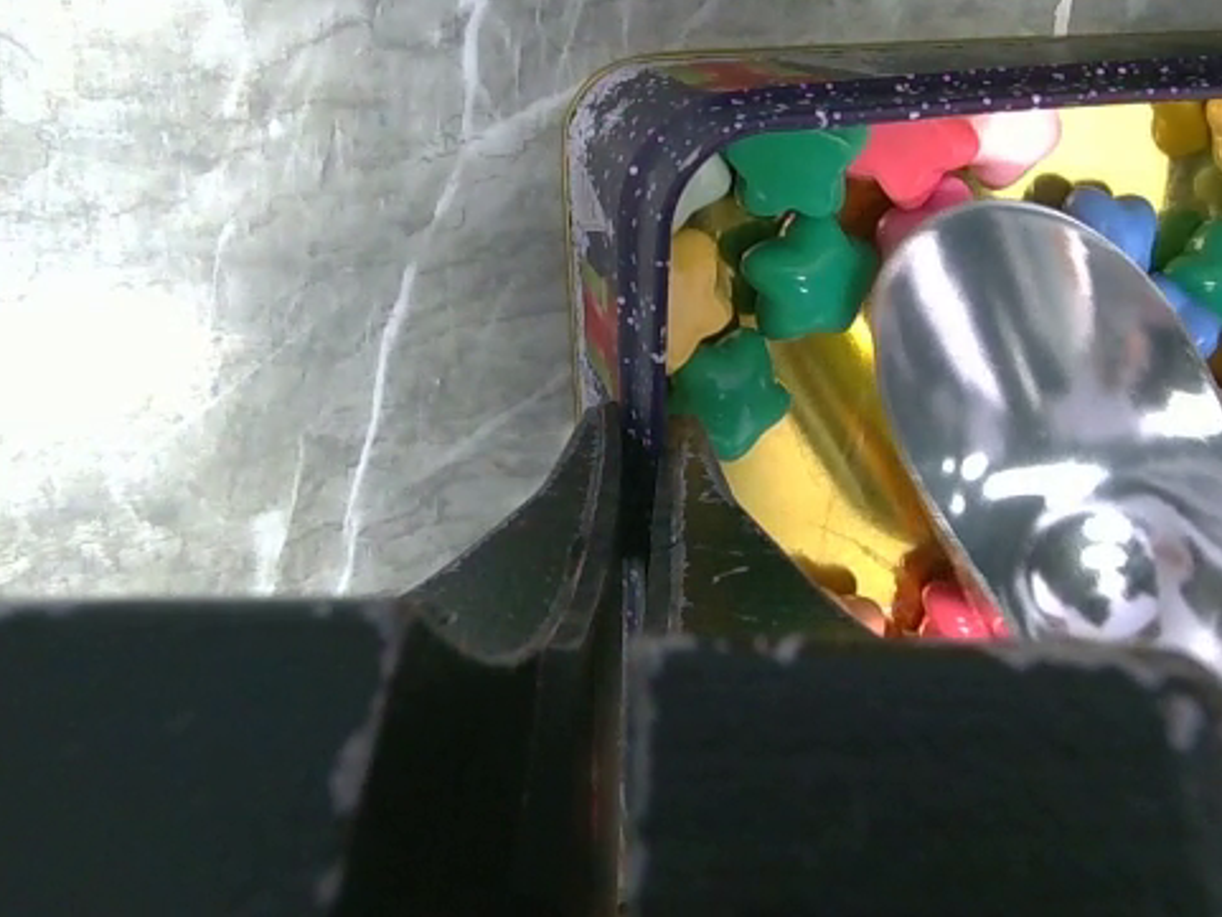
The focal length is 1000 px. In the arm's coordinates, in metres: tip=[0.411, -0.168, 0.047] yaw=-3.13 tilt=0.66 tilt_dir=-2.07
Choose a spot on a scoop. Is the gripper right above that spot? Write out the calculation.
Scoop: at (1068, 445)
Spot straight below the gripper: (608, 374)
Offset right in the picture: about 0.081 m
Offset up in the picture: about -0.016 m
Picture right, in the arm's axes = (cos(yaw), sin(yaw)) = (cos(-3.13), sin(-3.13)) = (-1.000, -0.012)
Picture up, in the arm's axes = (-sin(yaw), cos(yaw)) = (0.012, -1.000)
Move = offset right * picture right + offset up * picture up = 0.081 * (-1.000, -0.012) + (-0.016) * (0.012, -1.000) = (-0.081, 0.015) m
Goal = tip + move = (0.411, -0.168) + (-0.081, 0.015) = (0.330, -0.153) m
Distance to move = sqrt((-0.081)^2 + 0.015^2) = 0.082 m
Lined up (within 0.02 m)? 0.082 >= 0.02, so no
